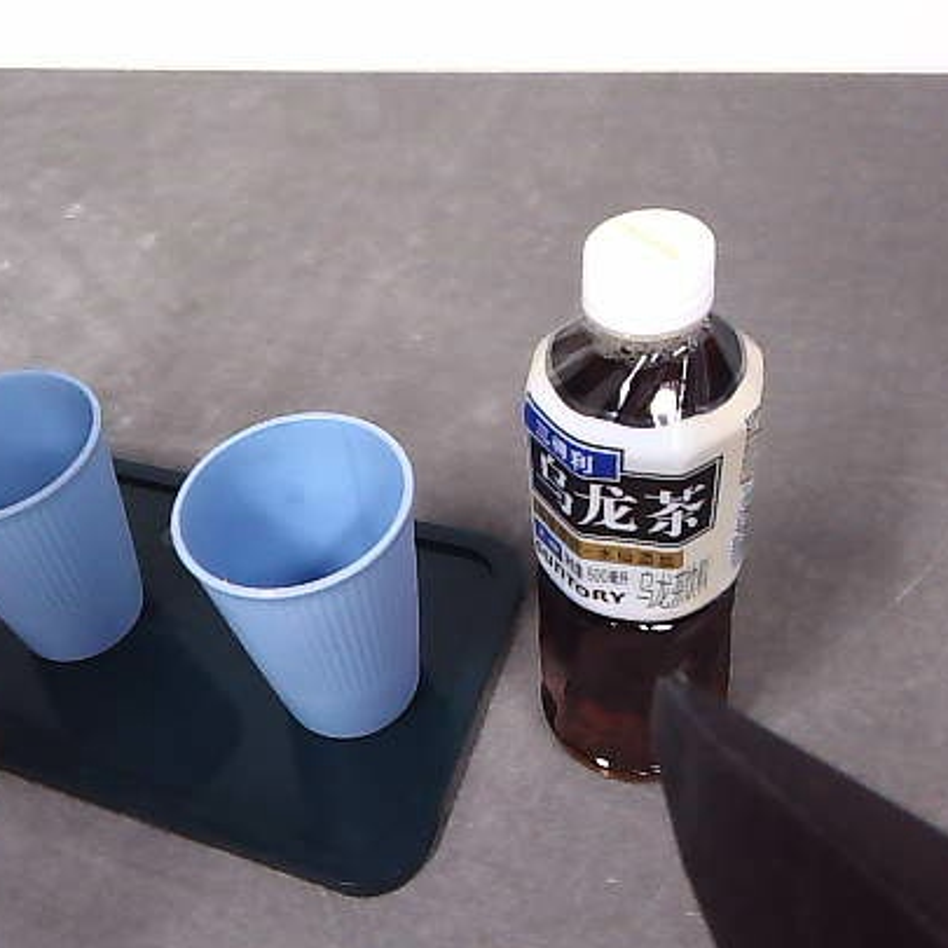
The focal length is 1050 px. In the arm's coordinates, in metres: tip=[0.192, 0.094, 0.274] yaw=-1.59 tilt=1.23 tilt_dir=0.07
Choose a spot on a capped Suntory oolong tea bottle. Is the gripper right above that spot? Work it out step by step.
Capped Suntory oolong tea bottle: pixel (637, 502)
Spot straight below the gripper: below the picture
Offset right in the picture ≈ 0.059 m
Offset up in the picture ≈ 0.125 m
Picture right, in the arm's axes = (cos(yaw), sin(yaw)) = (cos(-1.59), sin(-1.59)) = (-0.019, -1.000)
Picture up, in the arm's axes = (-sin(yaw), cos(yaw)) = (1.000, -0.019)
Move = offset right * picture right + offset up * picture up = 0.059 * (-0.019, -1.000) + 0.125 * (1.000, -0.019) = (0.124, -0.061) m
Goal = tip + move = (0.192, 0.094) + (0.124, -0.061) = (0.316, 0.033) m
Length of the move = sqrt(0.124^2 + (-0.061)^2) = 0.138 m
Lined up (within 0.02 m)? 0.138 >= 0.02, so no
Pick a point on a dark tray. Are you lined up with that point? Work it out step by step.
Dark tray: pixel (457, 712)
Spot straight below the gripper: below the picture
Offset right in the picture ≈ -0.005 m
Offset up in the picture ≈ 0.165 m
Picture right, in the arm's axes = (cos(yaw), sin(yaw)) = (cos(-1.59), sin(-1.59)) = (-0.019, -1.000)
Picture up, in the arm's axes = (-sin(yaw), cos(yaw)) = (1.000, -0.019)
Move = offset right * picture right + offset up * picture up = -0.005 * (-0.019, -1.000) + 0.165 * (1.000, -0.019) = (0.165, 0.002) m
Goal = tip + move = (0.192, 0.094) + (0.165, 0.002) = (0.357, 0.096) m
Length of the move = sqrt(0.165^2 + 0.002^2) = 0.165 m
Lined up (within 0.02 m)? 0.165 >= 0.02, so no
